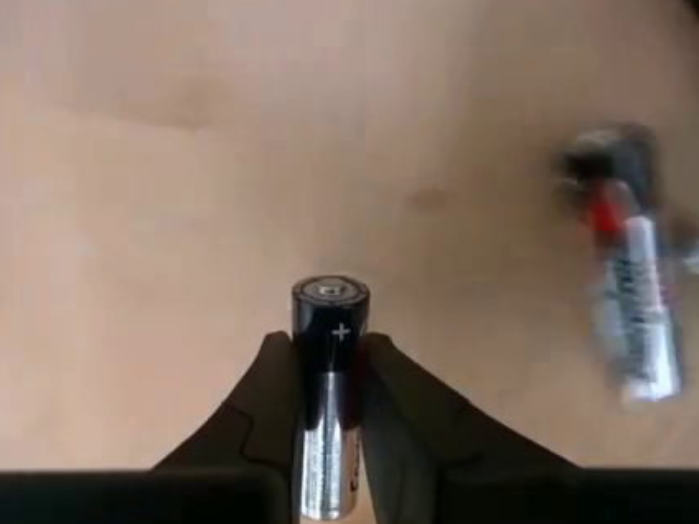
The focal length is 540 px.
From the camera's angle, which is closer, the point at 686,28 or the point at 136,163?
the point at 686,28

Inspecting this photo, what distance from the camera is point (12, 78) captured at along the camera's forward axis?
0.117 meters

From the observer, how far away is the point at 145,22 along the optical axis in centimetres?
10.7

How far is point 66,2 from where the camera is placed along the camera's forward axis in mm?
108

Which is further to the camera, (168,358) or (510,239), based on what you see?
(168,358)

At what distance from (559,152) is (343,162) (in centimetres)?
4.1

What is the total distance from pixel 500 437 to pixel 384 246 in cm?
5.6

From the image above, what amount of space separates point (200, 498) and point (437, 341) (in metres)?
0.093

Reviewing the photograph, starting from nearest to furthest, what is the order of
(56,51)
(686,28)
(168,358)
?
(686,28)
(56,51)
(168,358)

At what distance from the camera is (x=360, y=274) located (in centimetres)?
12.0

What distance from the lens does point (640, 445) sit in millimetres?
123

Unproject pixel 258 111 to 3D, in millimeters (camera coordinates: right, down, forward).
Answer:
(-19, -31, 110)

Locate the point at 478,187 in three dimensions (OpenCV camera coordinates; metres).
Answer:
(0.025, -0.015, 0.108)

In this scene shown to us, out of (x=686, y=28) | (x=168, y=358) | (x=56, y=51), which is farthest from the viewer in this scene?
(x=168, y=358)

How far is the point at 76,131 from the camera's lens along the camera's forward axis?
0.391 ft

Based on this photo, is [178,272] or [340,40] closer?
[340,40]

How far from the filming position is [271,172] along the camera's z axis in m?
0.115

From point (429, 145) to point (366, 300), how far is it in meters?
0.034

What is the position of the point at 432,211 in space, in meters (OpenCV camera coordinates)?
(0.017, -0.010, 0.111)

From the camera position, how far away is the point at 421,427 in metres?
0.069

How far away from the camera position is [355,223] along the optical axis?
115 millimetres

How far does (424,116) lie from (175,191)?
58mm
